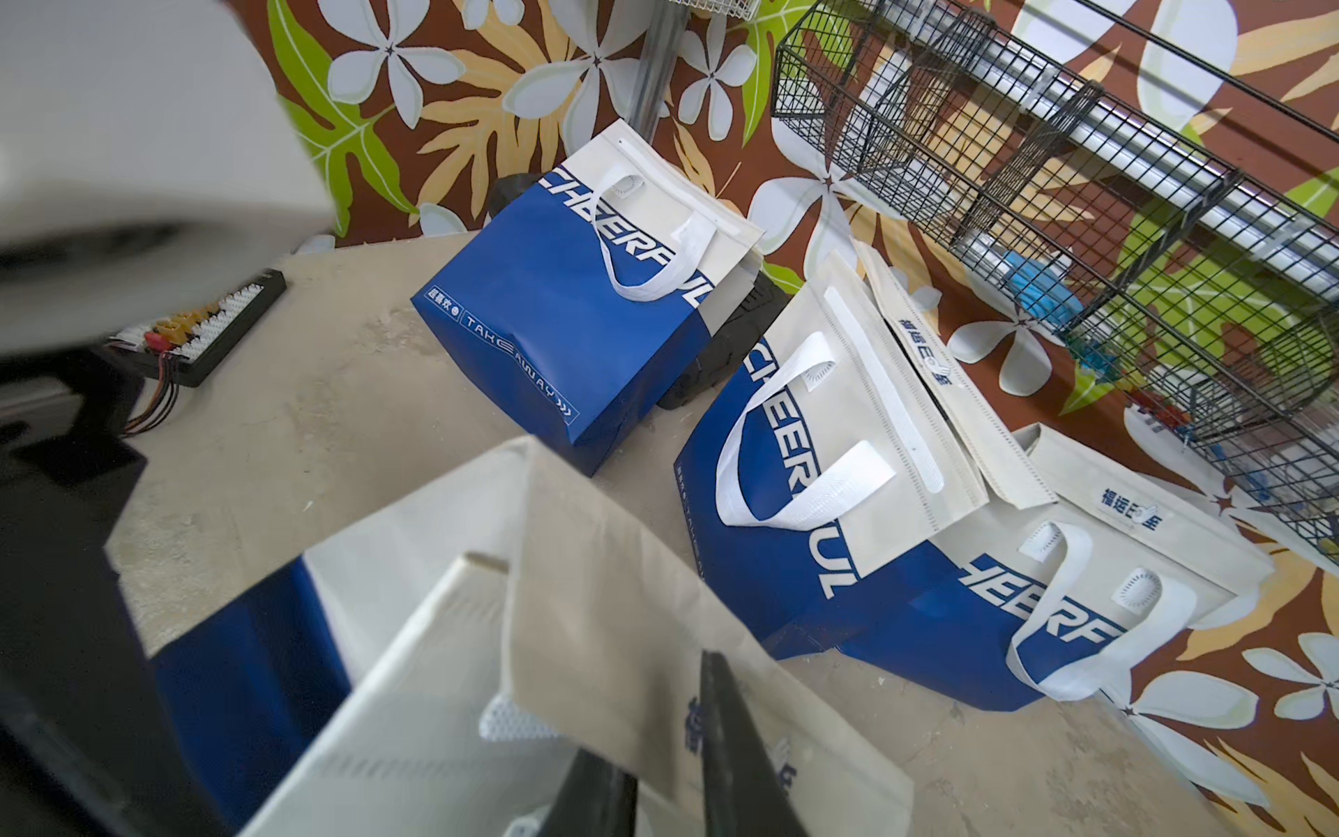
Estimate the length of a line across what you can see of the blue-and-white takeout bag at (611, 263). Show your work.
Real size ≈ 27.7 cm
Opposite edges: (491, 398), (687, 179)
Size in the image = √((687 - 491)² + (398 - 179)²) = 294 px
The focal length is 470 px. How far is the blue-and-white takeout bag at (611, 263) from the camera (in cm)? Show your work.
Depth = focal length × real size / size in the image = 470 × 27.7 / 294 = 44.3 cm
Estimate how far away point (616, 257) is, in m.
0.418
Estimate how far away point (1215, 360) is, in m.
0.397
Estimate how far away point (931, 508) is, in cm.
24.2
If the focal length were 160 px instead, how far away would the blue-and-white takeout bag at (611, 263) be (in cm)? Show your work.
Depth = focal length × real size / size in the image = 160 × 27.7 / 294 = 15.1 cm
